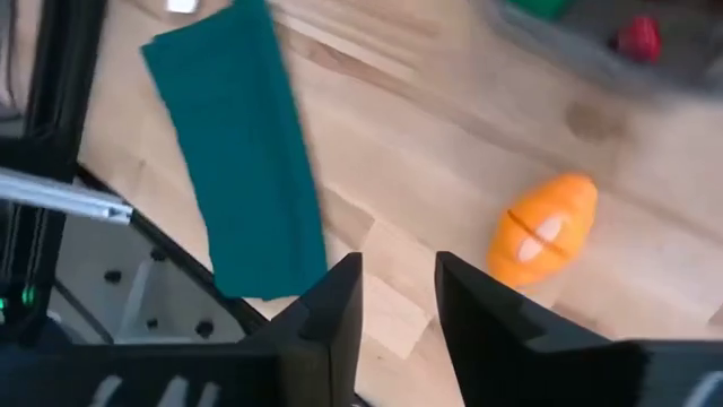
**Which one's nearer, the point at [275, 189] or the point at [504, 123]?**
point at [504, 123]

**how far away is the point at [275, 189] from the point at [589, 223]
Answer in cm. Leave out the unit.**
21.4

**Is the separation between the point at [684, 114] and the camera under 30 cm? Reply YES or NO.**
YES

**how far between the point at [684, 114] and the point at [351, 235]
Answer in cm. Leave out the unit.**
20.7

